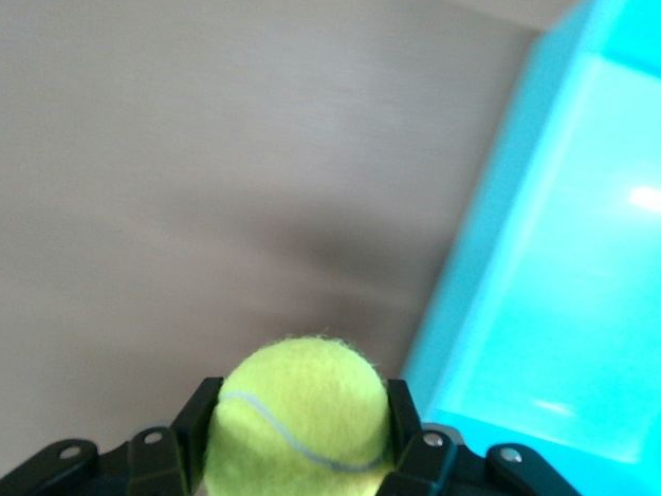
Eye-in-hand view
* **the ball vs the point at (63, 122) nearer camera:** The ball.
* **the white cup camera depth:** Not in the image.
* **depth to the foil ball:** No foil ball visible.
